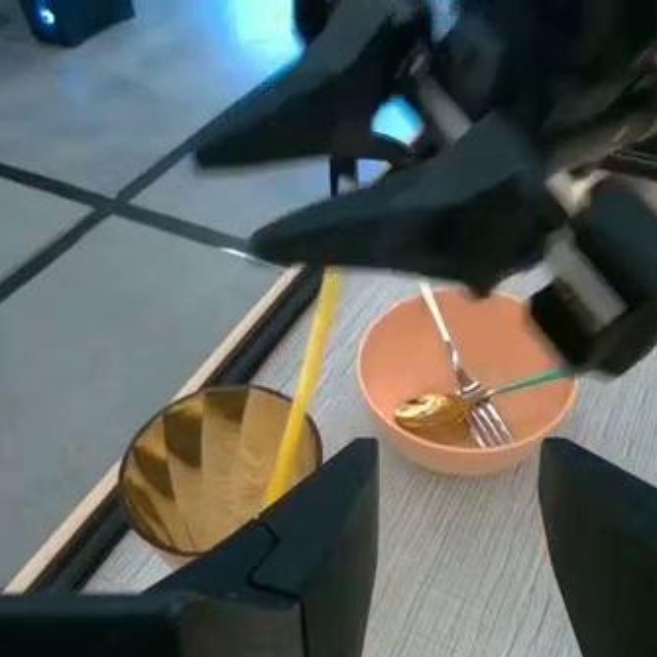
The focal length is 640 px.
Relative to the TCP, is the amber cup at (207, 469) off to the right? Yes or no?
No.
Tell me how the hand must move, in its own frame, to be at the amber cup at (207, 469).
Left: 10.5 cm; down: 9.7 cm; forward: 17.1 cm.
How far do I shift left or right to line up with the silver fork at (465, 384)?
Right: 3.2 cm.
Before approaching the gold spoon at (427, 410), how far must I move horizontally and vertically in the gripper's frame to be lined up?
Right: 0.5 cm; down: 13.5 cm.
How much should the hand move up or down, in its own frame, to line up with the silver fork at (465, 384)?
Down: 12.2 cm.
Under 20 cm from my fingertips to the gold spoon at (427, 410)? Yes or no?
No.
